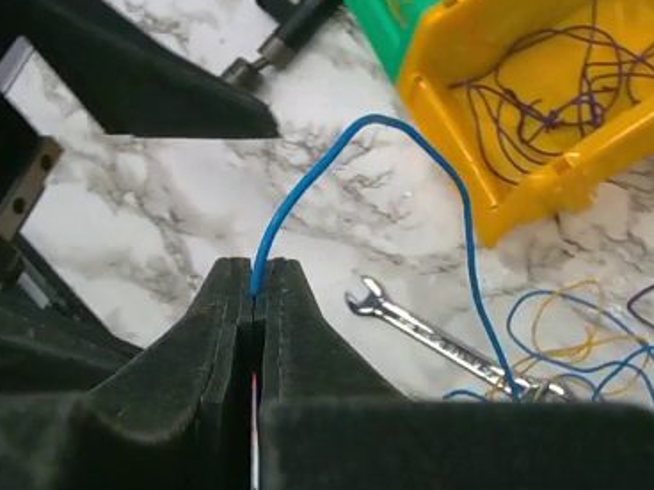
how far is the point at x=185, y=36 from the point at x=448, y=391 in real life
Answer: 36.3 cm
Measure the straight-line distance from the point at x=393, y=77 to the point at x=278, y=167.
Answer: 11.6 cm
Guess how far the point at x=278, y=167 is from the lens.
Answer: 50.3 cm
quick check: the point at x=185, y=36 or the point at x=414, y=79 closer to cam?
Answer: the point at x=414, y=79
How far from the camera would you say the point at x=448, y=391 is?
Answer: 41.3 cm
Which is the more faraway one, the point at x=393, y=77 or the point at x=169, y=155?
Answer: the point at x=169, y=155
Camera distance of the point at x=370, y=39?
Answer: 45.0 cm
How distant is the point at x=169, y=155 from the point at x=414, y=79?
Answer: 23.1 cm
